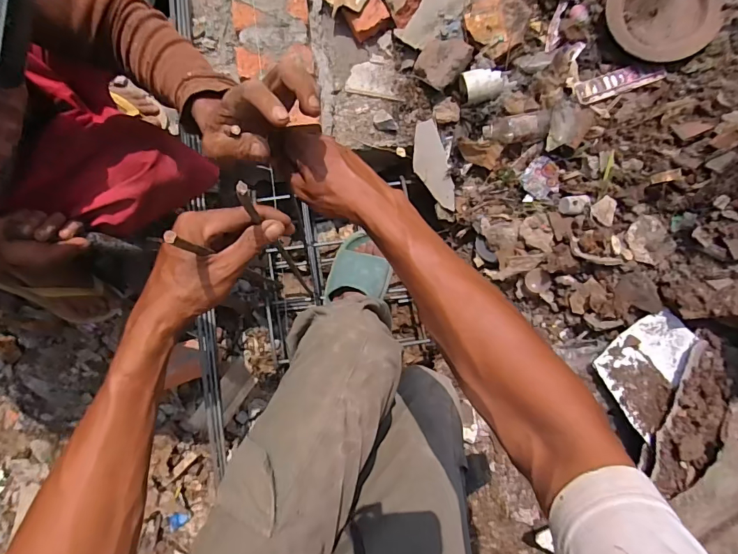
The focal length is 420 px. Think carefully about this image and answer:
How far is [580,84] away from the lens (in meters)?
0.80

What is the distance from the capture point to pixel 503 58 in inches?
33.00

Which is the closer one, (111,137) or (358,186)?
(358,186)

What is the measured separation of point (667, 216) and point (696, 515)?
1.490ft

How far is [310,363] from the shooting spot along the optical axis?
1.253ft

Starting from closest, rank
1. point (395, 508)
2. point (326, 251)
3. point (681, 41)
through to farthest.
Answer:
point (395, 508), point (681, 41), point (326, 251)

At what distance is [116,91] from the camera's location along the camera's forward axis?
2.798ft

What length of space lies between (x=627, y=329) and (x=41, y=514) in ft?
2.51

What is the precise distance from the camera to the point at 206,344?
0.80m

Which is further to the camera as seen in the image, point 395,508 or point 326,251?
point 326,251

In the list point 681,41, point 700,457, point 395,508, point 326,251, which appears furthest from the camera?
point 326,251

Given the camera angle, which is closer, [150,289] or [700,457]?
[150,289]

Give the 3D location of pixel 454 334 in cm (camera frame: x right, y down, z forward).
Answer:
(7.0, 4.7, 34.5)

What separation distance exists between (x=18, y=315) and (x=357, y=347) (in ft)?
2.63

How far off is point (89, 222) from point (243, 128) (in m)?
0.41

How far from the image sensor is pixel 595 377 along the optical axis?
2.279ft

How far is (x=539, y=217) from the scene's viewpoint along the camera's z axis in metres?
0.79

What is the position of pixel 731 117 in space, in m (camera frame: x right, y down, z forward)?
(0.577, -0.254, 0.671)

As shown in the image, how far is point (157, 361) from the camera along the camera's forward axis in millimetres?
345

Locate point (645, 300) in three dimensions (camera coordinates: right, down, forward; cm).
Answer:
(44.5, 3.8, 67.8)

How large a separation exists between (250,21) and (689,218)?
0.86 metres

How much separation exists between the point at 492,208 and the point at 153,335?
689 millimetres

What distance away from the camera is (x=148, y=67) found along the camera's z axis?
0.47 metres
